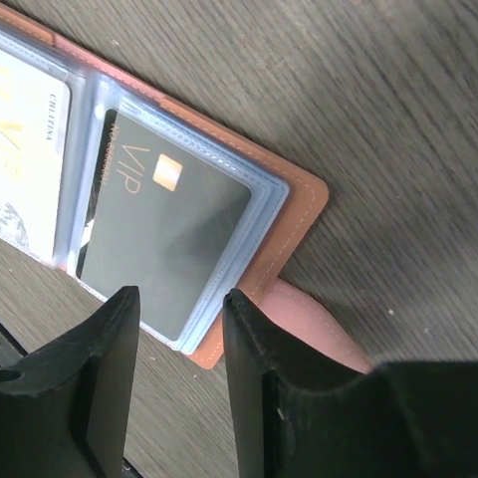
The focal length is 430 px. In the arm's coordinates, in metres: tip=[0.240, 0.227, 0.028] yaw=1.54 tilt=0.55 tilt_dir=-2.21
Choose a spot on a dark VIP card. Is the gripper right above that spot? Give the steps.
Dark VIP card: pixel (166, 203)
Spot straight below the gripper: (193, 278)
Error right in the image: about -0.010 m
Error up in the image: about 0.030 m
Image right, in the arm's axes = (cos(yaw), sin(yaw)) = (cos(1.54), sin(1.54)) = (0.031, 1.000)
Image up, in the arm's axes = (-sin(yaw), cos(yaw)) = (-1.000, 0.031)
Move = error right * image right + error up * image up = -0.010 * (0.031, 1.000) + 0.030 * (-1.000, 0.031) = (-0.030, -0.009) m
Goal = tip + move = (0.240, 0.227) + (-0.030, -0.009) = (0.210, 0.218) m
Length of the move = sqrt((-0.030)^2 + (-0.009)^2) = 0.031 m
Lined up (within 0.02 m)? 0.031 >= 0.02, so no
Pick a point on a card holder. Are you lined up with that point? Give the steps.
Card holder: pixel (82, 161)
Spot straight below the gripper: (193, 278)
Error right in the image: about -0.043 m
Error up in the image: about 0.039 m
Image right, in the arm's axes = (cos(yaw), sin(yaw)) = (cos(1.54), sin(1.54)) = (0.031, 1.000)
Image up, in the arm's axes = (-sin(yaw), cos(yaw)) = (-1.000, 0.031)
Move = error right * image right + error up * image up = -0.043 * (0.031, 1.000) + 0.039 * (-1.000, 0.031) = (-0.040, -0.042) m
Goal = tip + move = (0.240, 0.227) + (-0.040, -0.042) = (0.200, 0.185) m
Length of the move = sqrt((-0.040)^2 + (-0.042)^2) = 0.058 m
Lined up (within 0.02 m)? 0.058 >= 0.02, so no
